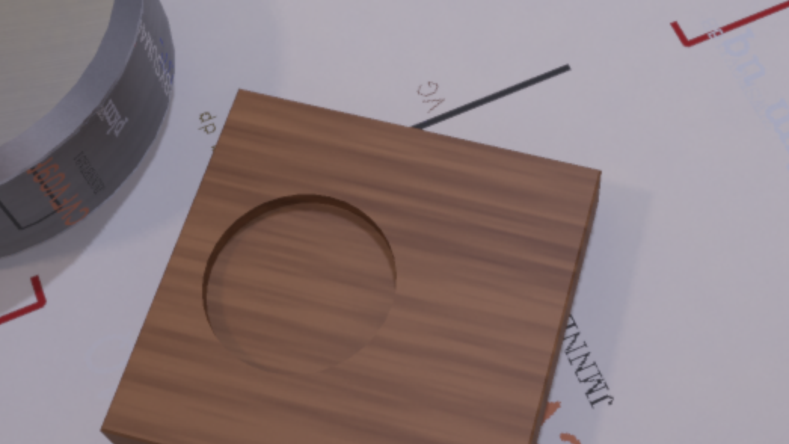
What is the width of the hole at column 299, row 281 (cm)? 4 centimeters
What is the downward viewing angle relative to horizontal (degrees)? 65°
